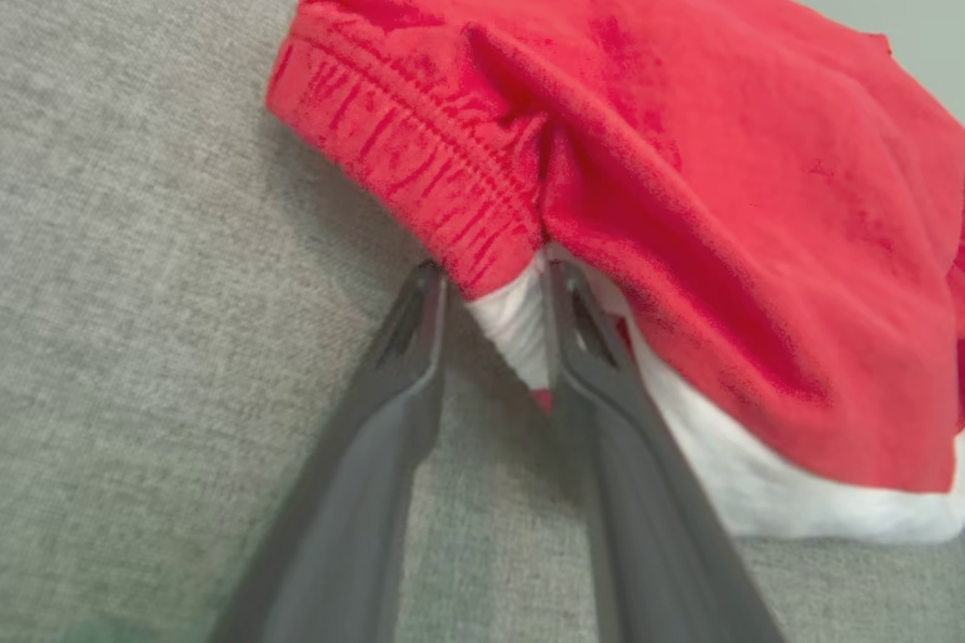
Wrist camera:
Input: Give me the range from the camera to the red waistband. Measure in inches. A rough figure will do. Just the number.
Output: 4
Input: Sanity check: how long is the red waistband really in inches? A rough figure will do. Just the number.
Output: 2
